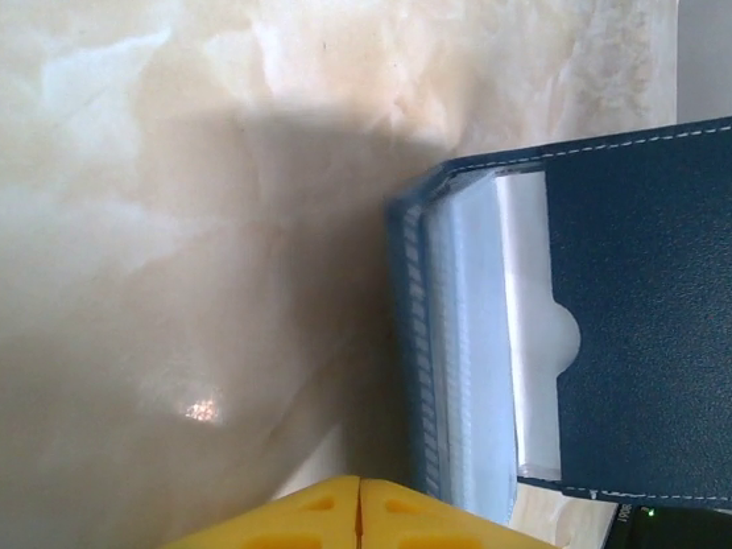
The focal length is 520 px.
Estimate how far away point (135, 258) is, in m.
0.074
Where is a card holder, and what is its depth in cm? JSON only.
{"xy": [669, 250], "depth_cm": 11.6}
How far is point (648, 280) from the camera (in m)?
0.119
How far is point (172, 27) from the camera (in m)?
0.076
